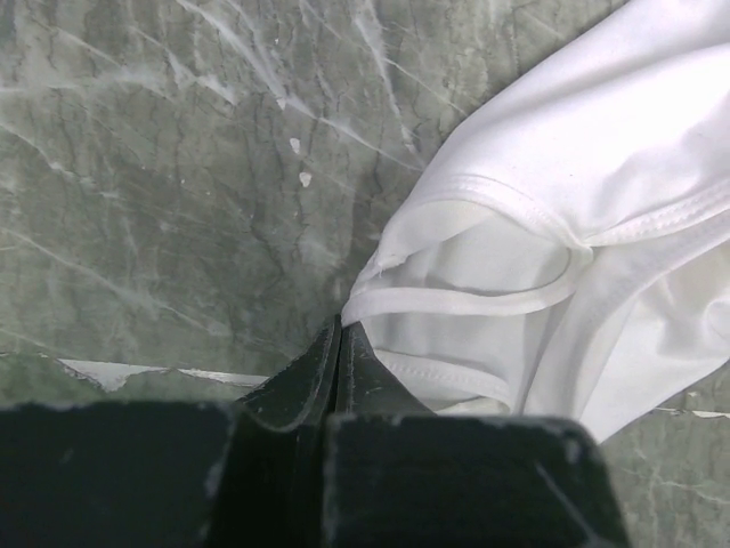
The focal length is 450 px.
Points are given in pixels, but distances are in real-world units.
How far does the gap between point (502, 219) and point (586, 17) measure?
73 millimetres

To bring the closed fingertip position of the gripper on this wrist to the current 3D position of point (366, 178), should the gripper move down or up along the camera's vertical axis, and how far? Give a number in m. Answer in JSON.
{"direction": "up", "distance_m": 0.049}

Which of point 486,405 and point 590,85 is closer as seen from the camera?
point 590,85

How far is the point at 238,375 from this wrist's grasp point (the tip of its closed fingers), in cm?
4.0

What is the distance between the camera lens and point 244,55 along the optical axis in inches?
5.22

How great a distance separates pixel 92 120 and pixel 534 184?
5.19 inches

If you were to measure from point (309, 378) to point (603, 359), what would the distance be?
114 millimetres

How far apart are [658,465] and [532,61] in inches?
6.70

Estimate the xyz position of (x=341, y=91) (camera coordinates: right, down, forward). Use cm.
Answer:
(-0.7, -5.7, 13.8)

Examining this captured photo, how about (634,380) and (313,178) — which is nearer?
(313,178)

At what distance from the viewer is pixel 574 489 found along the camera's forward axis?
3.1 cm

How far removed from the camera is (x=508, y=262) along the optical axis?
15.2 cm

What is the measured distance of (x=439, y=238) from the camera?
136mm

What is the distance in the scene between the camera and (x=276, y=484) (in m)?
0.052

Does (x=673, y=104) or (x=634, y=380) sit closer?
(x=673, y=104)

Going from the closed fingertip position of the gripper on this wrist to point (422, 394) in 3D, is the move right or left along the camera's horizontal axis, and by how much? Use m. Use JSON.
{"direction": "right", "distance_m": 0.027}

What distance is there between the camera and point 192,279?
0.143 meters

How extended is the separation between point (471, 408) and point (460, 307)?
0.130ft

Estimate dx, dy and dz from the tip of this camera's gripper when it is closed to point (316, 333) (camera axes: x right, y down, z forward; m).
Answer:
(-0.010, 0.002, 0.004)

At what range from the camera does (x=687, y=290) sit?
153mm

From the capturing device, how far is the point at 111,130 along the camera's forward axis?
0.131m

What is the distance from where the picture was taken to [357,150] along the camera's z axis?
0.142 m

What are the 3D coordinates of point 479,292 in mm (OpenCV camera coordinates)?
(40, 6, 155)

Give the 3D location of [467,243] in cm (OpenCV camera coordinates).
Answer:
(3.4, -1.1, 14.7)

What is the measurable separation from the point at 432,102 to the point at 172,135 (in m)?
0.081
